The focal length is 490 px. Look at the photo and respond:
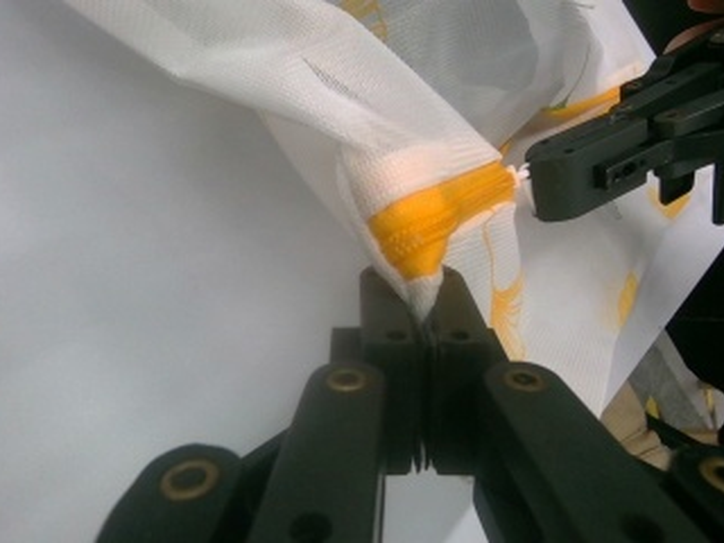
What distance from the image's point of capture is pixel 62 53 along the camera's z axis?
0.147m

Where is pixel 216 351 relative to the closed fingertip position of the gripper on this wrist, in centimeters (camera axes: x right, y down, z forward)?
(-5.3, 1.7, 3.5)

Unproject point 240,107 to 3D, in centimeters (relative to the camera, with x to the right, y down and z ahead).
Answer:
(-4.4, -5.9, 17.6)

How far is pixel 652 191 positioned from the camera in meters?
0.327

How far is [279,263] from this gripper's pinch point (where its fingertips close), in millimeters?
66

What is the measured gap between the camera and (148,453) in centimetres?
13.1

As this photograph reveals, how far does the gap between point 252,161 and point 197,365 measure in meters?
0.073

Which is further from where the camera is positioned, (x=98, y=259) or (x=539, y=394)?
(x=98, y=259)

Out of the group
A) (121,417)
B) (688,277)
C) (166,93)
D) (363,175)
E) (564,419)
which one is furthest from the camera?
(688,277)

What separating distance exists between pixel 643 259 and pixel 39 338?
0.307 meters

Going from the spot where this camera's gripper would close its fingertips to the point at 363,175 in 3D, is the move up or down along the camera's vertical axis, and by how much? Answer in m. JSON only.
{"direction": "up", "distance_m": 0.028}

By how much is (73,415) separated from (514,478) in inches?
4.47

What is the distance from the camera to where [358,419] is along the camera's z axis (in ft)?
0.211

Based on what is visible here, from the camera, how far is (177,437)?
13.6cm

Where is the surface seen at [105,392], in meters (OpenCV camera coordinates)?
(-0.069, 0.032, 0.130)

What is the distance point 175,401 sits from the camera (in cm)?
13.8

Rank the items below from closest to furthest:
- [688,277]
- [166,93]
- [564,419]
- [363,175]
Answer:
1. [564,419]
2. [363,175]
3. [166,93]
4. [688,277]

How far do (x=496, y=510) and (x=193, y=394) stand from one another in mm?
98

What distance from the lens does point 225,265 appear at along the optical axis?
0.157 meters

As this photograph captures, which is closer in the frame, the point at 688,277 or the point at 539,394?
the point at 539,394

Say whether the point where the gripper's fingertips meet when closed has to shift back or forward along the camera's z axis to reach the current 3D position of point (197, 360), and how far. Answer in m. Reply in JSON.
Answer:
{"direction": "forward", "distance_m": 0.031}

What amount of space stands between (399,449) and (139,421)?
0.085 metres

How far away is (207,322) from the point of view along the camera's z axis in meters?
0.149

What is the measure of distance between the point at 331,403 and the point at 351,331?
0.027 meters

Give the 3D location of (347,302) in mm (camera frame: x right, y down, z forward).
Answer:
(-5, 11, 178)

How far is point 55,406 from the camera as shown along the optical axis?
123mm

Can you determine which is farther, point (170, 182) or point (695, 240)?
point (695, 240)
